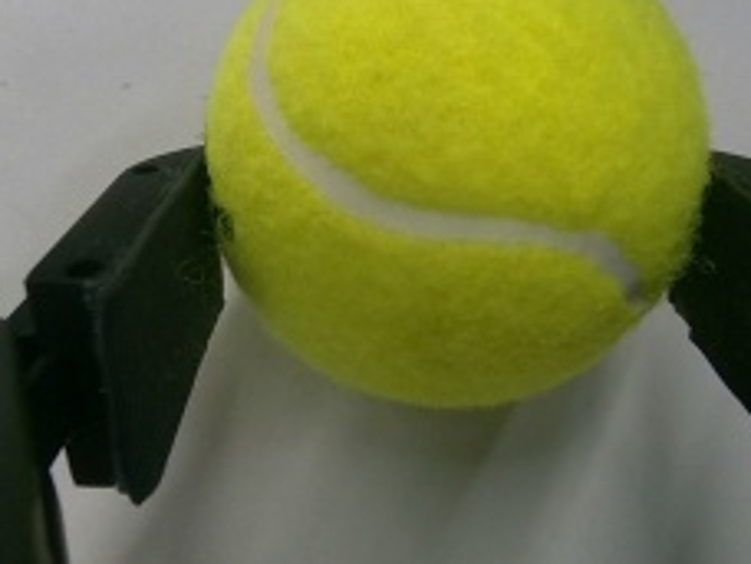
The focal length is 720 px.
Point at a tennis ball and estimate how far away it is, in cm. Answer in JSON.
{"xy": [456, 120], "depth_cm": 6.6}
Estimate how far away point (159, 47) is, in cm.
14.3
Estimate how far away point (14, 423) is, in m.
0.06
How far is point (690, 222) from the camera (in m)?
0.08
